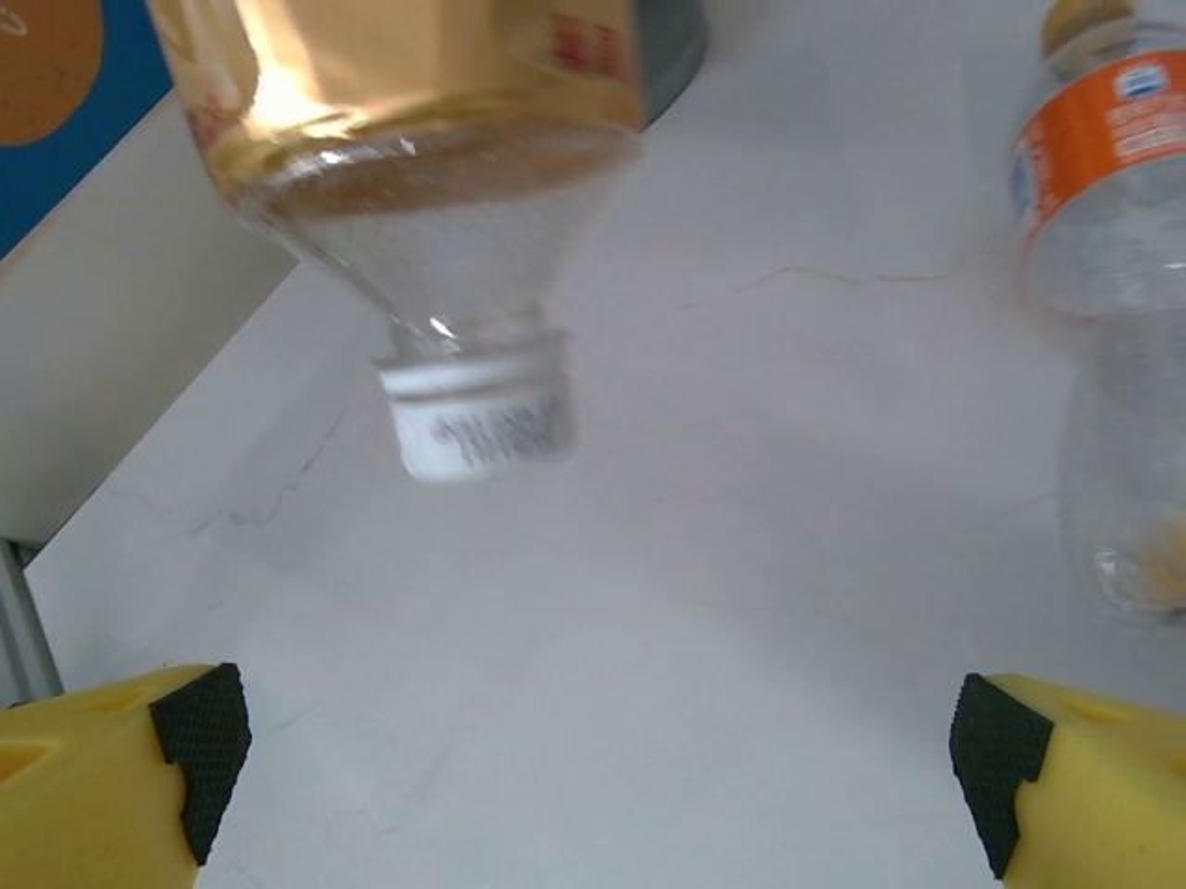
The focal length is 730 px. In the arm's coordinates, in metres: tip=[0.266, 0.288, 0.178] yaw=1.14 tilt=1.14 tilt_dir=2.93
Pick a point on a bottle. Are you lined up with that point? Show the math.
Bottle: at (1097, 175)
Going straight down, the gripper lands at: (839, 850)
Gap right in the picture ≈ 0.120 m
Gap up in the picture ≈ 0.167 m
Picture right, in the arm's axes = (cos(yaw), sin(yaw)) = (cos(1.14), sin(1.14)) = (0.418, 0.909)
Picture up, in the arm's axes = (-sin(yaw), cos(yaw)) = (-0.909, 0.418)
Move = gap right × picture right + gap up × picture up = 0.120 × (0.418, 0.909) + 0.167 × (-0.909, 0.418) = (-0.102, 0.179) m
Goal = tip + move = (0.266, 0.288) + (-0.102, 0.179) = (0.164, 0.467) m
Distance to move = √((-0.102)² + 0.179²) = 0.206 m
Lined up (within 0.02 m)? 0.206 ≥ 0.02, so no
